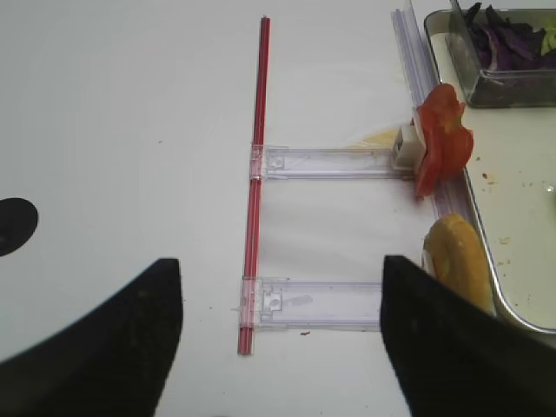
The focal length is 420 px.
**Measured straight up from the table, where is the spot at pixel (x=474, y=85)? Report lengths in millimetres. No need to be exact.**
25

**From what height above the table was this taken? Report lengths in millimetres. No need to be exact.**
327

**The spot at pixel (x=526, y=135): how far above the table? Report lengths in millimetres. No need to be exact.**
0

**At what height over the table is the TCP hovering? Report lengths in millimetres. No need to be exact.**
211

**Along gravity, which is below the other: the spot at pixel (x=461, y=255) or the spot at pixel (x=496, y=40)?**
spot at pixel (x=496, y=40)

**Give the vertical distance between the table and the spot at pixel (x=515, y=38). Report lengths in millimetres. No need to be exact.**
26

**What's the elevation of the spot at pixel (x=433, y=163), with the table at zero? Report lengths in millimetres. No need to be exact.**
51

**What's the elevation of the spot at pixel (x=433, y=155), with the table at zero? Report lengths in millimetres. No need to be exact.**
54

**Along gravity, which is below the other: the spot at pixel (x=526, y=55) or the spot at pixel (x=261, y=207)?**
spot at pixel (x=261, y=207)

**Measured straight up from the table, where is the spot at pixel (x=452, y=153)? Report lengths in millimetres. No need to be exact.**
49

